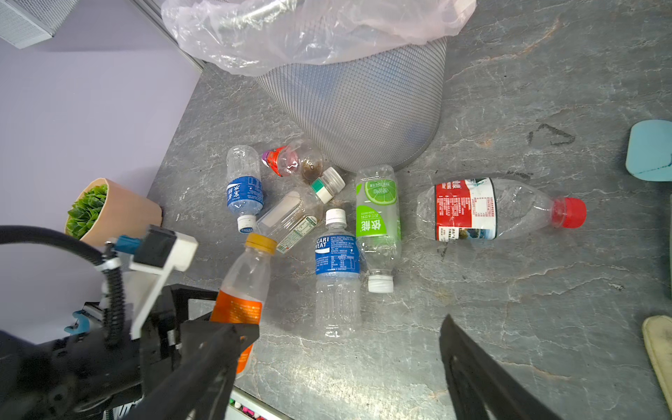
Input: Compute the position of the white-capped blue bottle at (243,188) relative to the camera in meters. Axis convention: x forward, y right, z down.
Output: (0.429, -0.175, -0.023)
